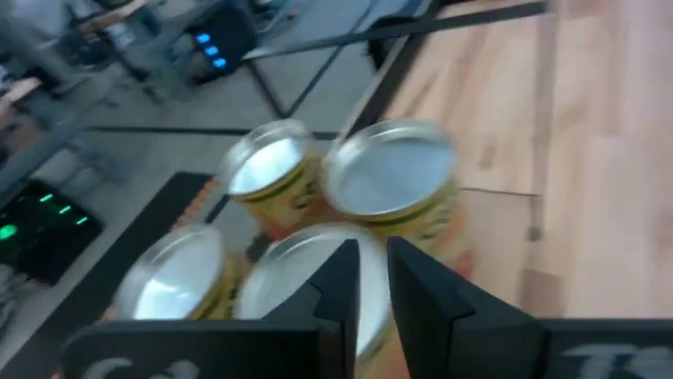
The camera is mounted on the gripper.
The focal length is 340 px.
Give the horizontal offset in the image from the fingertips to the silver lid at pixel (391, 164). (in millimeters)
17 millimeters right.
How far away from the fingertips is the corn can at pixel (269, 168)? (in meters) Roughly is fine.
0.13 meters.
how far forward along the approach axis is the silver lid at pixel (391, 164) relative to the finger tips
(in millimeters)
77 millimeters.
